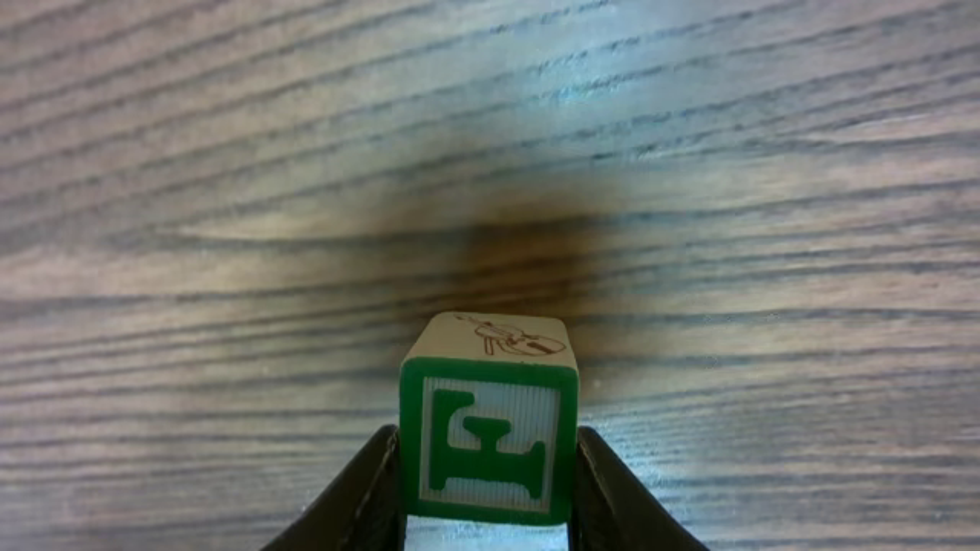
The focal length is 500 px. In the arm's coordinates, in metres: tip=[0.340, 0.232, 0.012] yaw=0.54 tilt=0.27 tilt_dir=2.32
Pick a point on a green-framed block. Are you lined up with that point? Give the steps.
Green-framed block: pixel (490, 421)
Where the gripper would land: (484, 455)
Gap right in the image ≈ 0.001 m
Gap up in the image ≈ 0.012 m
Image right, in the arm's axes = (cos(yaw), sin(yaw)) = (cos(0.54), sin(0.54)) = (0.858, 0.514)
Image up, in the arm's axes = (-sin(yaw), cos(yaw)) = (-0.514, 0.858)
Move = gap right · image right + gap up · image up = 0.001 · (0.858, 0.514) + 0.012 · (-0.514, 0.858) = (-0.005, 0.011) m
Goal = tip + move = (0.340, 0.232) + (-0.005, 0.011) = (0.335, 0.243) m
Length of the move = √((-0.005)² + 0.011²) = 0.012 m
Lined up (within 0.02 m)? 0.012 < 0.02, so yes
